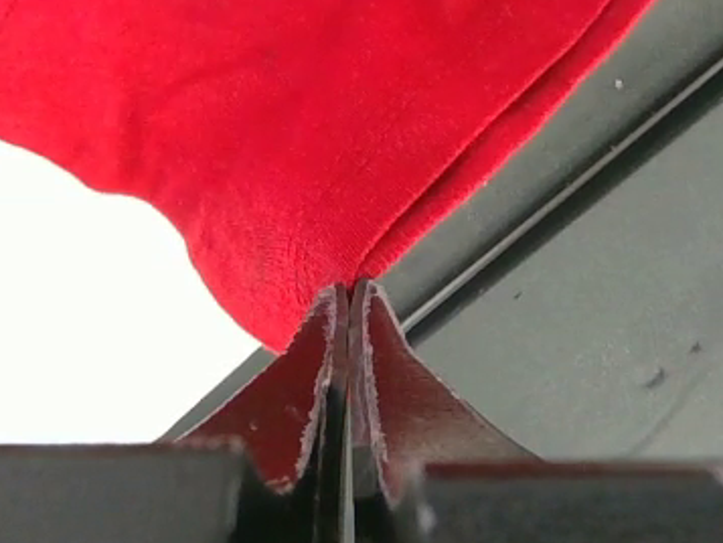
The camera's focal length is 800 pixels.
By my estimate, the point at column 266, row 134 is 23 cm from the camera.
By my estimate, the point at column 369, row 438 is 8 cm from the camera.
By my estimate, the point at column 86, row 29 is 22 cm from the camera.
